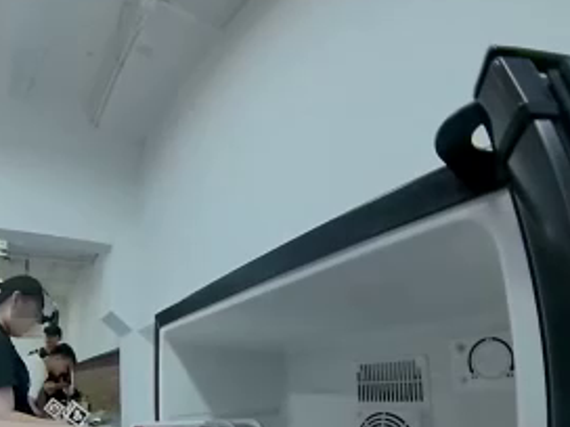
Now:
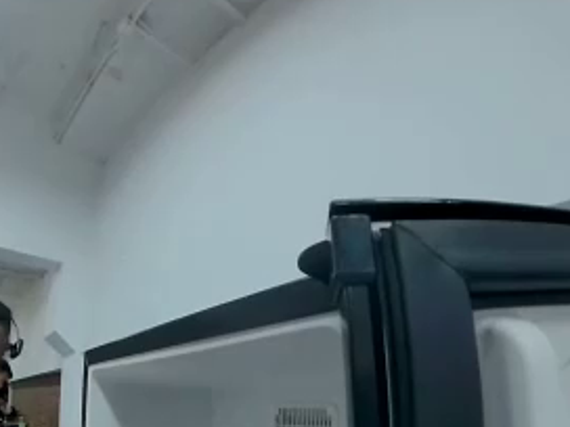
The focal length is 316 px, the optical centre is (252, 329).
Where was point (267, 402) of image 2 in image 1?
[346, 360]
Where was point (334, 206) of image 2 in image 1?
[493, 51]
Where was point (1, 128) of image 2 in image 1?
[37, 121]
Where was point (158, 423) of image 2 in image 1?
[229, 385]
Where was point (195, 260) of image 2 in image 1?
[248, 225]
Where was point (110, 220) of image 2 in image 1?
[156, 198]
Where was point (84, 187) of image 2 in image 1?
[127, 168]
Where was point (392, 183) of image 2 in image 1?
hidden
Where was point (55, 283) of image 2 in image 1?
[107, 265]
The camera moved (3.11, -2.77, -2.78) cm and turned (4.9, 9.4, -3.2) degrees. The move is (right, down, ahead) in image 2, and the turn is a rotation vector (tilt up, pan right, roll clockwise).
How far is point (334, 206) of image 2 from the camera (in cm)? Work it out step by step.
Same point in image 1: (493, 51)
Lens distortion: too large to triangulate
Estimated depth ≈ 10.1 cm
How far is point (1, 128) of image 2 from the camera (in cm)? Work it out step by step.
Same point in image 1: (37, 121)
Lens distortion: too large to triangulate
Estimated depth ≈ 169.8 cm
